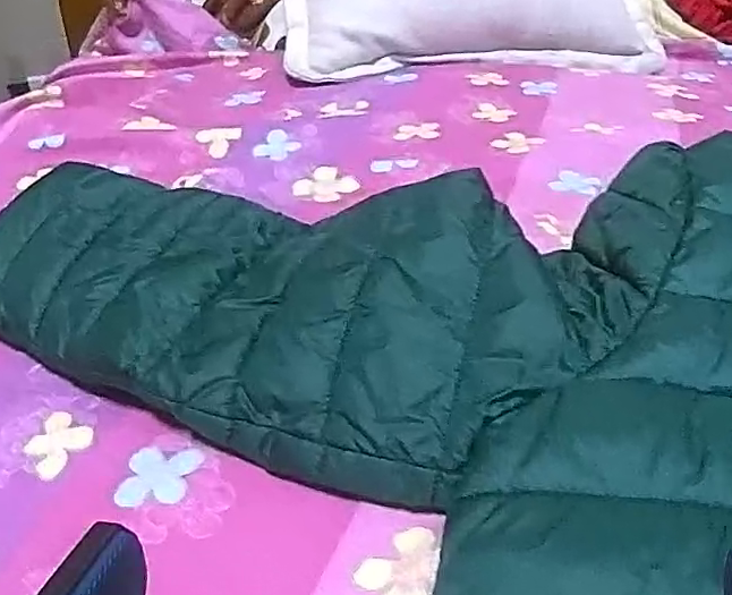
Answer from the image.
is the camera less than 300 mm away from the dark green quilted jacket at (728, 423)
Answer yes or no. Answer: yes
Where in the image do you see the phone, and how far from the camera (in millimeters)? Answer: no phone in this image
